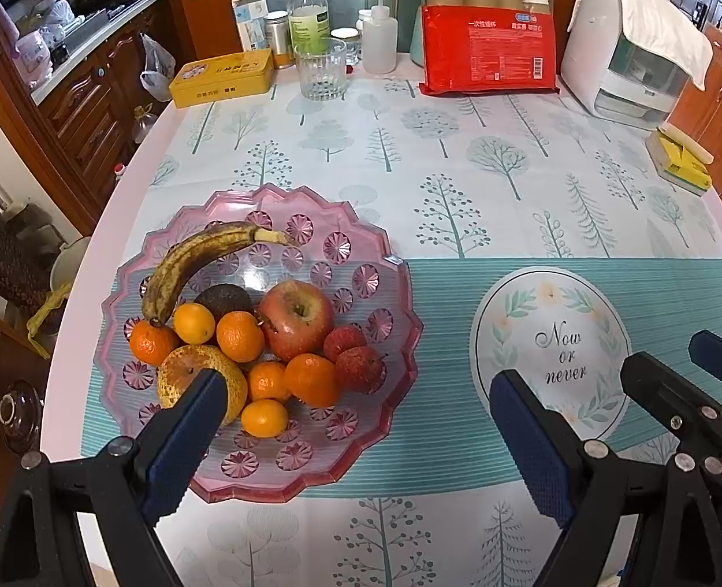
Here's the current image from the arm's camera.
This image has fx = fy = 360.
Seen from the camera, the surface at (368, 243) lies at a depth of 0.302m.
The surface at (316, 143) is at a depth of 0.459m.
The surface at (505, 108) is at a depth of 0.516m.
From the viewpoint of this photo, the surface at (278, 142) is 0.461m away.
The estimated distance from the surface at (368, 243) to the surface at (599, 21) is 0.606m.
Between the surface at (459, 359) and the surface at (86, 122), the one more in the foreground is the surface at (459, 359).
The distance of the surface at (278, 142) from the surface at (505, 108) is about 0.385m.
From the lens, the surface at (599, 21) is about 0.378m away.
